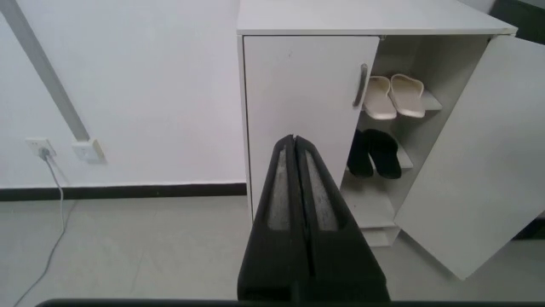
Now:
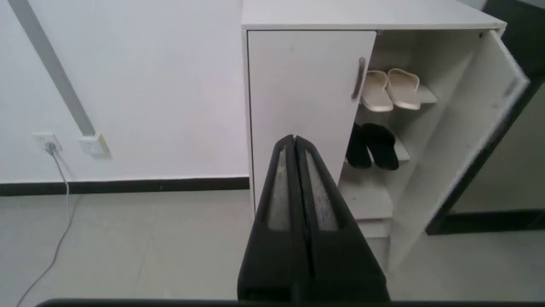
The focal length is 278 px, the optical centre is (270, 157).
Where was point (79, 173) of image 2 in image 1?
[74, 179]
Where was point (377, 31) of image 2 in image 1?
[380, 37]
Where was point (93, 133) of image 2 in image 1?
[87, 138]
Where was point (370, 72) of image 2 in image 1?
[372, 77]
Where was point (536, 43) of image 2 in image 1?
out of view
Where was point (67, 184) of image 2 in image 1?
[61, 190]
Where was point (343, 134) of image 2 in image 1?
[344, 142]
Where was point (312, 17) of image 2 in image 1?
[312, 21]
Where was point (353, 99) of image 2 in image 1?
[355, 106]
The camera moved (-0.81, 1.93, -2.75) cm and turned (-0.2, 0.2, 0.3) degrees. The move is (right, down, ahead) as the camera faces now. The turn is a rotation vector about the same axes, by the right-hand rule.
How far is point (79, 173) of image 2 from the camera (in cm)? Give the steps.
In image 1: (74, 179)
Lens distortion: small
With the camera's turn undone = (74, 179) rotated by (0.2, -0.2, -0.3) degrees = (73, 179)
Shift in x = 73 - 79 = -6 px, too small to triangulate
Estimated depth ≈ 113.0 cm
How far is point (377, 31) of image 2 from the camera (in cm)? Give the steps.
In image 1: (380, 37)
Lens distortion: small
With the camera's turn undone = (380, 37) rotated by (0.2, -0.2, -0.3) degrees = (378, 35)
Shift in y = 35 - 31 = 4 px, too small to triangulate
Estimated depth ≈ 55.3 cm
